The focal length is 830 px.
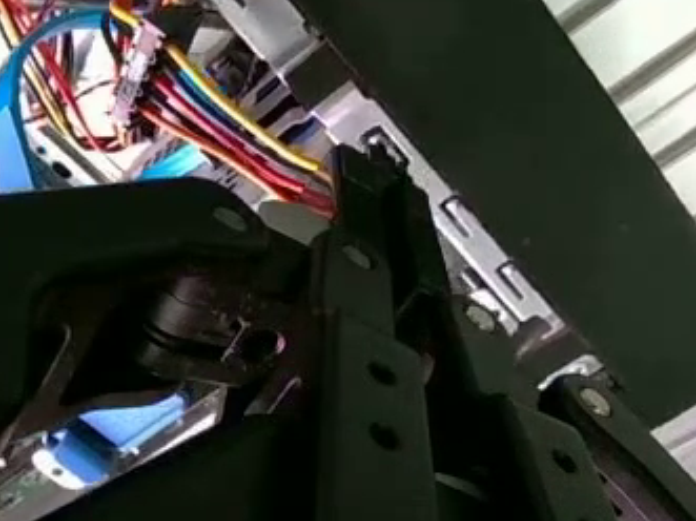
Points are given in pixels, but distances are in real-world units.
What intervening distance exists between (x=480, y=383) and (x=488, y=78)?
0.244ft

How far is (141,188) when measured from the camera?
0.108 m

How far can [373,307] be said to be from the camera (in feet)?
0.363

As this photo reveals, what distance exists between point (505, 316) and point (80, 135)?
0.511 ft

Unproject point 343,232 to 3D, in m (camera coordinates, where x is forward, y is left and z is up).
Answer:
(0.127, 0.001, 0.004)

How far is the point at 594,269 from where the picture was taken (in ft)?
0.622

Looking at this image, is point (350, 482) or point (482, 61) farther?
point (482, 61)

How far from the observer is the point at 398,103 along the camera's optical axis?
166 mm

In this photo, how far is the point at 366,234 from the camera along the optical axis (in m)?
0.133

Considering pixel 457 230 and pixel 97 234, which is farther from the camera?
pixel 457 230

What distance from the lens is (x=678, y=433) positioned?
45.7 centimetres

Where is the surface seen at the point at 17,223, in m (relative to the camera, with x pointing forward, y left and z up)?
(0.089, 0.036, 0.004)

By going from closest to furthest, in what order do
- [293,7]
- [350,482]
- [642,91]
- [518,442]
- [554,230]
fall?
[350,482] < [518,442] < [293,7] < [554,230] < [642,91]

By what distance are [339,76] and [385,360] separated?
86mm

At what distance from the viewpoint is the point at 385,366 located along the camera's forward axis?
0.313 ft

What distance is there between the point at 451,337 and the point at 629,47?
0.265 m

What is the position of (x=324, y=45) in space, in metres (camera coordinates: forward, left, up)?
(0.163, 0.005, 0.042)

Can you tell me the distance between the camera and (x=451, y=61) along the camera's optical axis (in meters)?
0.162

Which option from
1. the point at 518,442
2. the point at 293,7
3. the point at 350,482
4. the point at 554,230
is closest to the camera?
the point at 350,482

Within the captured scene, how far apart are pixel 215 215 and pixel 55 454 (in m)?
0.144

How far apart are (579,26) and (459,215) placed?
19.0 cm

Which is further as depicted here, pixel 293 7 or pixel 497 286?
pixel 497 286

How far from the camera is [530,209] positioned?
181 millimetres
